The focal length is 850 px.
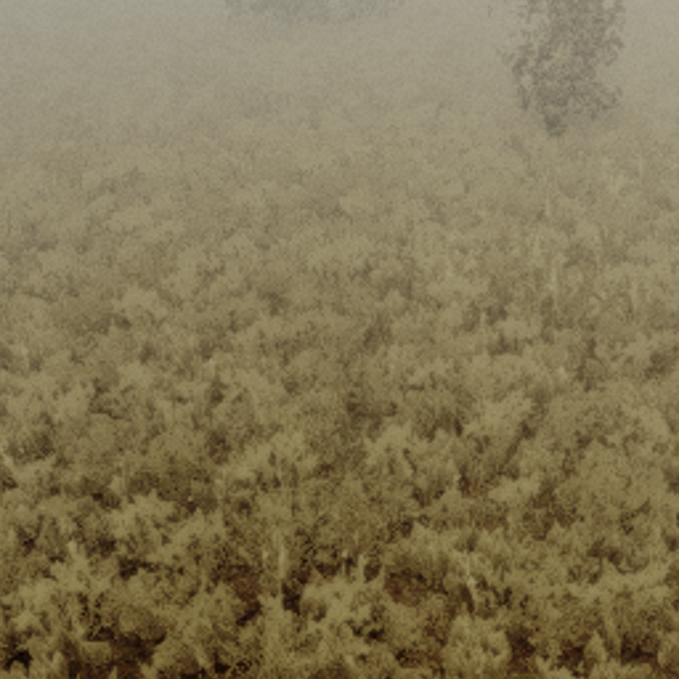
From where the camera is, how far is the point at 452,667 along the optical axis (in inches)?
201

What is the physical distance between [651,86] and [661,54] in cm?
352

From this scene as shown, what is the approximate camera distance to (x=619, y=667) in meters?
4.97

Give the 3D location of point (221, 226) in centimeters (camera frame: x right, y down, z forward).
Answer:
(-157, -145, 1142)

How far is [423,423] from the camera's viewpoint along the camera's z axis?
7.43 m

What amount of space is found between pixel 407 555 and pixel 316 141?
10670mm

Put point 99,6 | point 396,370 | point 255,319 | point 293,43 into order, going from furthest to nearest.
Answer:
point 99,6 → point 293,43 → point 255,319 → point 396,370

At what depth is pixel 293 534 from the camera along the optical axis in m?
6.09

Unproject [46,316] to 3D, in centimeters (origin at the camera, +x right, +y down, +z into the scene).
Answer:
(-335, -22, 974)

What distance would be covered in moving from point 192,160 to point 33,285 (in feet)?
14.6

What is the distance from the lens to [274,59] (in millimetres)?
21805

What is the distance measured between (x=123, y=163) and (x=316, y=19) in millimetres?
13544

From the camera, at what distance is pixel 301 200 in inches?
488

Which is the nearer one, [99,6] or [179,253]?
[179,253]

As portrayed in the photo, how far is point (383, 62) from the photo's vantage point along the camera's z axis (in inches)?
791

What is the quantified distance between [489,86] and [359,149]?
13.2ft

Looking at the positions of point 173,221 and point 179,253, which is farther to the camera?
point 173,221

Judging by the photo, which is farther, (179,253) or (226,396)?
(179,253)

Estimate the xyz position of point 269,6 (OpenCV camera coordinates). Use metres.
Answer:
(-2.13, -9.84, 26.45)

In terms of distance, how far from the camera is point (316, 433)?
7246mm

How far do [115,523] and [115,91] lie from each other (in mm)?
15885

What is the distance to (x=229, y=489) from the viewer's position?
693 cm

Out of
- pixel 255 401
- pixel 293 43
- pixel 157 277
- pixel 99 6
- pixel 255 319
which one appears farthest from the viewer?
pixel 99 6
